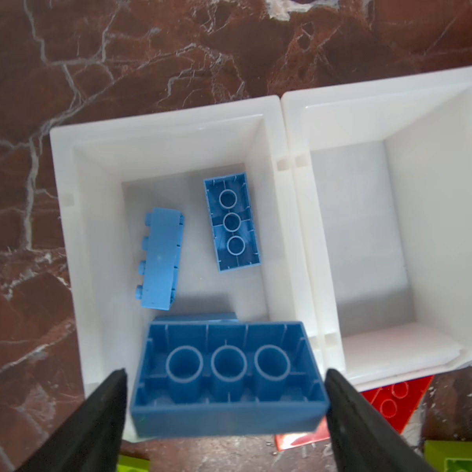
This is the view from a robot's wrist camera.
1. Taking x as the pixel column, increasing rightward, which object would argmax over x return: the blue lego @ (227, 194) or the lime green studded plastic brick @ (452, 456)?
the lime green studded plastic brick
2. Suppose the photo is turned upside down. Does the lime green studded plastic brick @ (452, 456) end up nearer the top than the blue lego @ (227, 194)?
yes
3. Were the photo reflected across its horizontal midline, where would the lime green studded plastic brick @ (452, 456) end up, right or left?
right
